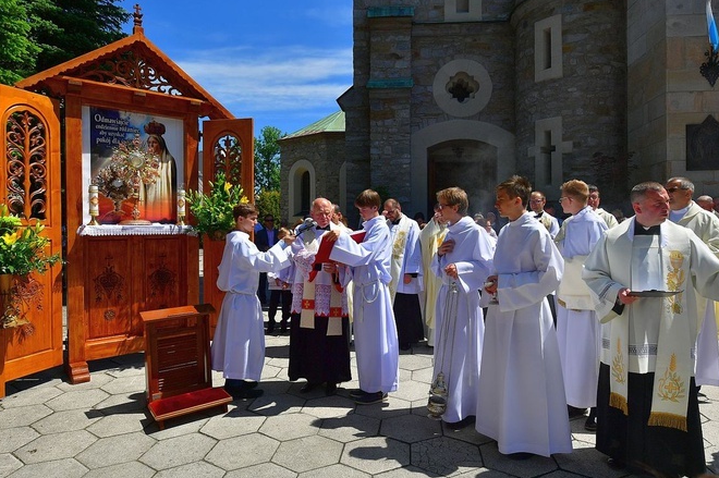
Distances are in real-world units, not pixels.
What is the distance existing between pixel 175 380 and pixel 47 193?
2.50m

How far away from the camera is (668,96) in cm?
1020

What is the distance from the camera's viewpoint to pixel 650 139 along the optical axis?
10978mm

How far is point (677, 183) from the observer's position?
4495 millimetres

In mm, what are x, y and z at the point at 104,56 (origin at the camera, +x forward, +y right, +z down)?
(5694, -2871, -2060)

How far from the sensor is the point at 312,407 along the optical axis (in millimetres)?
4669

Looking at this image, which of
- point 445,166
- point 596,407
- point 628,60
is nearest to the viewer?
point 596,407

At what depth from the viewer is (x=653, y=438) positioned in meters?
3.16

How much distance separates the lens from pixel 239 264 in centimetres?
492

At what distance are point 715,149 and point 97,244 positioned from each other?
1124 cm

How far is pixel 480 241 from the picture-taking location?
4.28m

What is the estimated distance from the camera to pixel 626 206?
12.0 metres

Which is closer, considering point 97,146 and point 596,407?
point 596,407

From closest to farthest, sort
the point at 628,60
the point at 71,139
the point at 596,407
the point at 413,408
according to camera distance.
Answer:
1. the point at 596,407
2. the point at 413,408
3. the point at 71,139
4. the point at 628,60

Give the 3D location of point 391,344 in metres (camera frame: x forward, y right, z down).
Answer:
(4.90, 0.31, 1.03)

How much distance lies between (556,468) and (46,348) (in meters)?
5.09

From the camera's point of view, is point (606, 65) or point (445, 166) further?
point (445, 166)

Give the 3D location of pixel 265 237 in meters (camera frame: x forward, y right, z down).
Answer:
(9.99, -1.86, -0.02)

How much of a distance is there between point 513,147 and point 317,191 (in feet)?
30.9

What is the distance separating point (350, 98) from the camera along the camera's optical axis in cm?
1508

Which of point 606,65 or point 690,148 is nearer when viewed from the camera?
point 690,148

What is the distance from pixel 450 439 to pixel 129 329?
419 centimetres

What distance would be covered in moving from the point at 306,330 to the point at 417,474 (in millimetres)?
2009
